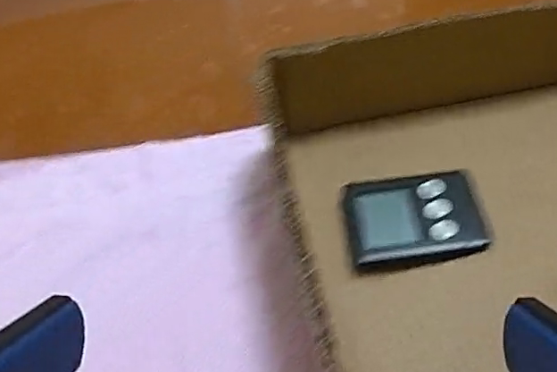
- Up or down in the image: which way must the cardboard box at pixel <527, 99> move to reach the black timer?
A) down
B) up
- A)
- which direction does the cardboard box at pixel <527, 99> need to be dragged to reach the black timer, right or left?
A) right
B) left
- B)
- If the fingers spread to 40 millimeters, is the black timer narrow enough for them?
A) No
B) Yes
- A)
